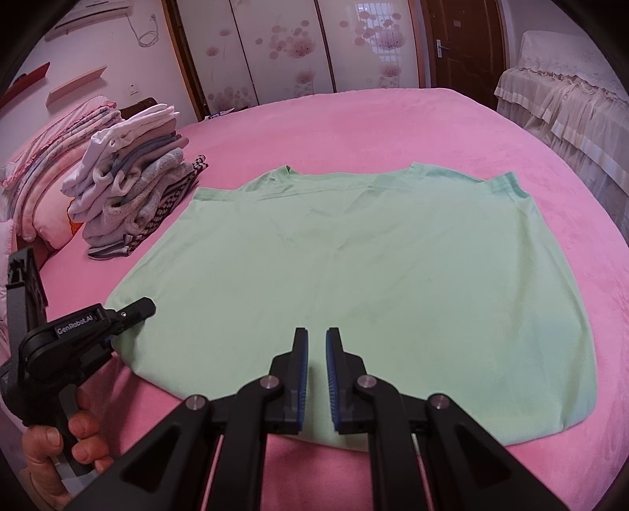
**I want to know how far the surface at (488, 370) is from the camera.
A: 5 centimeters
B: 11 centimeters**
B

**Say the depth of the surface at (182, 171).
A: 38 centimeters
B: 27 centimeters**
A

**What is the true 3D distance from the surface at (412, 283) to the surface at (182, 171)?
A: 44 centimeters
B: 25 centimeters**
A

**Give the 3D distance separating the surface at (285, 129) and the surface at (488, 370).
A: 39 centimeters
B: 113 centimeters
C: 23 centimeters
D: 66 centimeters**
D

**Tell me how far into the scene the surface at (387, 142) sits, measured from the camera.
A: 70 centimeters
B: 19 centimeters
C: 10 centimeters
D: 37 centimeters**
D

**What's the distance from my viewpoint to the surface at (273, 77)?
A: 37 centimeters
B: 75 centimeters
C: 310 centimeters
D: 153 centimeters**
D

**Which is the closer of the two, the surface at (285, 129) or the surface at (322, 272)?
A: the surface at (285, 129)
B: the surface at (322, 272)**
B

